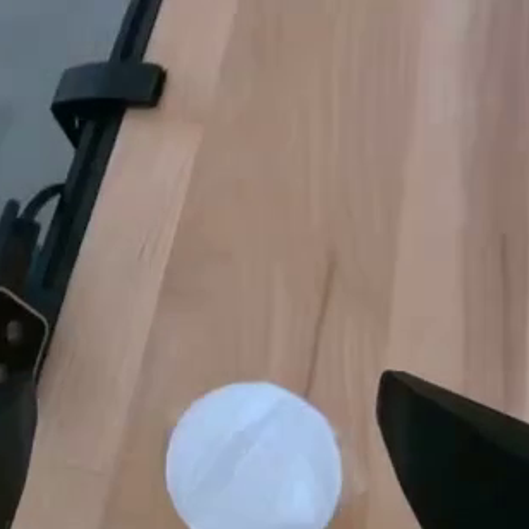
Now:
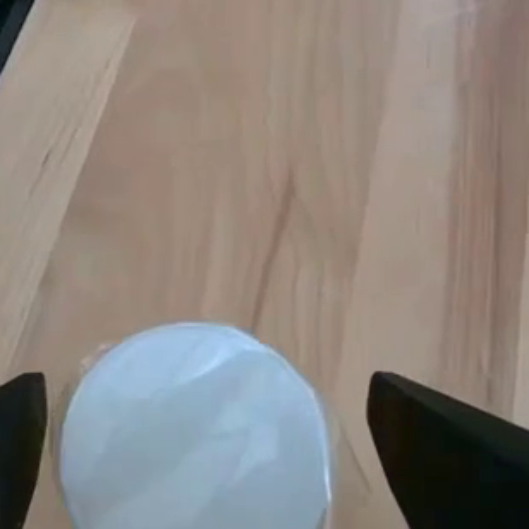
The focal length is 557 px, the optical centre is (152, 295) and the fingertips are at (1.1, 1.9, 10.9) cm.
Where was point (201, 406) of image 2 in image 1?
[255, 446]
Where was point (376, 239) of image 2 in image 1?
[405, 296]
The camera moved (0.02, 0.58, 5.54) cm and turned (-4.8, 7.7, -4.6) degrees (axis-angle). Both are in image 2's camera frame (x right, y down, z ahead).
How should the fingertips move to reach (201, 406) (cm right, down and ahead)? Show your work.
Match in image 1: (255, 446)
Lens distortion: too large to triangulate
Depth ≈ 9.1 cm
Right of the camera = (x - centre x) × depth / focal length = (201 - 152) × 9.1 / 557 = 0.8 cm
Down from the camera = (y - centre y) × depth / focal length = (406 - 295) × 9.1 / 557 = 1.8 cm
From the fingertips = (right, down, depth) - fingertips = (0.8, 1.8, 9.1) - (1.1, 1.9, 10.9) = (-0.3, -0.1, -1.8) cm
Is that point where the fingertips would close? yes
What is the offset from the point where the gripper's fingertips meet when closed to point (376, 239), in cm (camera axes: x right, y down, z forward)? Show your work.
Match in image 1: (405, 296)
Lens distortion: small
Without the rotation = (405, 296) rotated by (4.8, -7.7, 4.6) degrees = (321, 267)
Disparity in x = 321 - 376 = -55 px
Pixels from centre = 321 - 152 = 169 px
Depth = (focal length × move right - pixels from centre × move ahead) / disparity = (557 × 0.02 - 169 × 5.54) / (-55) = (11.14 - 936.26) / (-55) = -925.12 / (-55) = 16.8 cm
Right of the camera = (x - centre x) × depth / focal length = (376 - 152) × 16.8 / 557 = 6.8 cm
Down from the camera = (y - centre y) × depth / focal length = (239 - 295) × 16.8 / 557 = -1.7 cm
From the fingertips = (right, down, depth) - fingertips = (6.8, -1.7, 16.8) - (1.1, 1.9, 10.9) = (5.7, -3.6, 5.9) cm
Is that point where the fingertips would close? no
